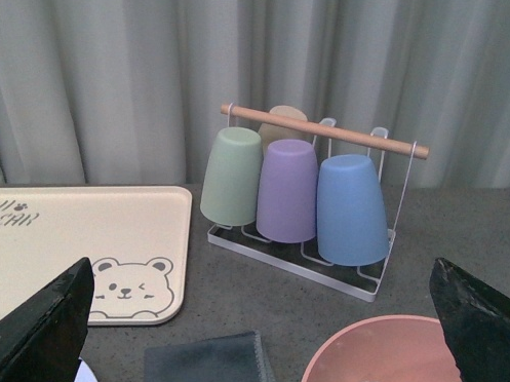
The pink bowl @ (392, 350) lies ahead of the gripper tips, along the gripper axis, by 0.146 m.
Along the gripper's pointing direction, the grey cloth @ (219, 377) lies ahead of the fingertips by 0.159 m.
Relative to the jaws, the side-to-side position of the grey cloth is 0.010 m to the left.
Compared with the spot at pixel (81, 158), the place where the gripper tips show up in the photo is lower.
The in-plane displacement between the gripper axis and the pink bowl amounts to 0.135 m to the right and 0.226 m down.
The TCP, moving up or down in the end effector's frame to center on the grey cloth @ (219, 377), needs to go 0.282 m down.
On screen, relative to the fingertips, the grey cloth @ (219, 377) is lower.
